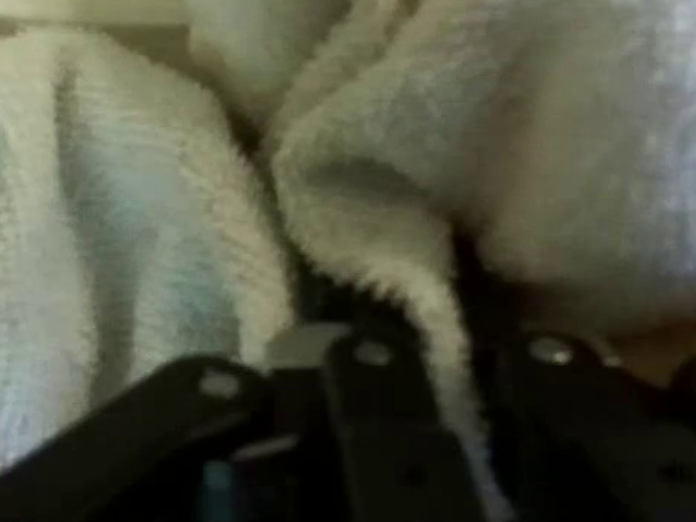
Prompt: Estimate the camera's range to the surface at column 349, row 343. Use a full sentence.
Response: The camera sees the surface at column 349, row 343 at a depth of 13.2 cm.

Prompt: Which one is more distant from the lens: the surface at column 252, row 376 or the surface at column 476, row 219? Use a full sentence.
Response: Looking at the surface at column 252, row 376 and the surface at column 476, row 219, the one further back is the surface at column 476, row 219.

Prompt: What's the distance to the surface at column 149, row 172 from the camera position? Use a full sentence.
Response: The surface at column 149, row 172 appears at a camera distance of 15.1 cm.

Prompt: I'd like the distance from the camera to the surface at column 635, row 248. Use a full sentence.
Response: The surface at column 635, row 248 has a depth from the camera of 13.7 cm.

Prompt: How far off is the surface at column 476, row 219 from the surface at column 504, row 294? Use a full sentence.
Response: Taking depth into account, the surface at column 504, row 294 and the surface at column 476, row 219 are 1.0 cm apart.

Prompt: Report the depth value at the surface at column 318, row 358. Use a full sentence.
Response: Looking through the camera, the surface at column 318, row 358 is about 13.6 cm away.

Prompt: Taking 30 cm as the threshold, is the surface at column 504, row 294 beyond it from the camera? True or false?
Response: false

